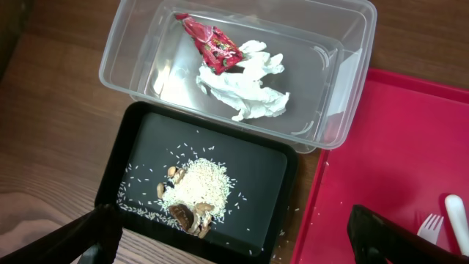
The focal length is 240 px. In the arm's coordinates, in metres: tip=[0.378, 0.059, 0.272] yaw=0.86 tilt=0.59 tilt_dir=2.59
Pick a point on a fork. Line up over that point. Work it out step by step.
Fork: pixel (429, 230)
Where the gripper would land: (253, 177)
Error right in the image ≈ 0.248 m
Error up in the image ≈ -0.072 m
Image right, in the arm's axes = (cos(yaw), sin(yaw)) = (cos(0.86), sin(0.86)) = (0.652, 0.758)
Image up, in the arm's axes = (-sin(yaw), cos(yaw)) = (-0.758, 0.652)
Move = error right * image right + error up * image up = 0.248 * (0.652, 0.758) + (-0.072) * (-0.758, 0.652) = (0.216, 0.141) m
Goal = tip + move = (0.378, 0.059) + (0.216, 0.141) = (0.594, 0.200) m
Distance to move = sqrt(0.216^2 + 0.141^2) = 0.258 m
Lined up to begin with (within 0.02 m)? 0.258 >= 0.02, so no
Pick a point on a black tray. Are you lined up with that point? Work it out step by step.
Black tray: pixel (259, 160)
Where the gripper would land: (253, 177)
Error right in the image ≈ 0.010 m
Error up in the image ≈ 0.026 m
Image right, in the arm's axes = (cos(yaw), sin(yaw)) = (cos(0.86), sin(0.86)) = (0.652, 0.758)
Image up, in the arm's axes = (-sin(yaw), cos(yaw)) = (-0.758, 0.652)
Move = error right * image right + error up * image up = 0.010 * (0.652, 0.758) + 0.026 * (-0.758, 0.652) = (-0.013, 0.025) m
Goal = tip + move = (0.378, 0.059) + (-0.013, 0.025) = (0.365, 0.084) m
Distance to move = sqrt((-0.013)^2 + 0.025^2) = 0.028 m
Lined up (within 0.02 m)? 0.028 >= 0.02, so no
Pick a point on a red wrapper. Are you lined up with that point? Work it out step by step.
Red wrapper: pixel (220, 52)
Where the gripper would land: (253, 177)
Error right in the image ≈ -0.048 m
Error up in the image ≈ 0.189 m
Image right, in the arm's axes = (cos(yaw), sin(yaw)) = (cos(0.86), sin(0.86)) = (0.652, 0.758)
Image up, in the arm's axes = (-sin(yaw), cos(yaw)) = (-0.758, 0.652)
Move = error right * image right + error up * image up = -0.048 * (0.652, 0.758) + 0.189 * (-0.758, 0.652) = (-0.175, 0.087) m
Goal = tip + move = (0.378, 0.059) + (-0.175, 0.087) = (0.203, 0.146) m
Distance to move = sqrt((-0.175)^2 + 0.087^2) = 0.195 m
Lined up (within 0.02 m)? 0.195 >= 0.02, so no
